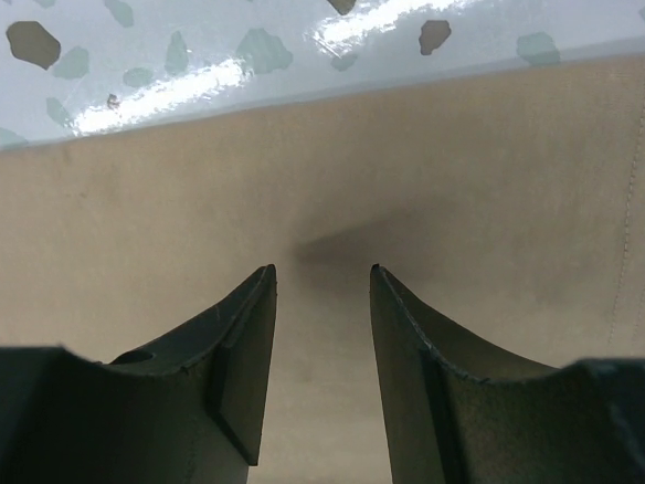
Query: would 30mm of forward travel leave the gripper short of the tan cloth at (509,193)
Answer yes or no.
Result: No.
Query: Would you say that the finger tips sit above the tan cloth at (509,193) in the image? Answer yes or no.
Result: No.
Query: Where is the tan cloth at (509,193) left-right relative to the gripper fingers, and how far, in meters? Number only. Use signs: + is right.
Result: +0.063
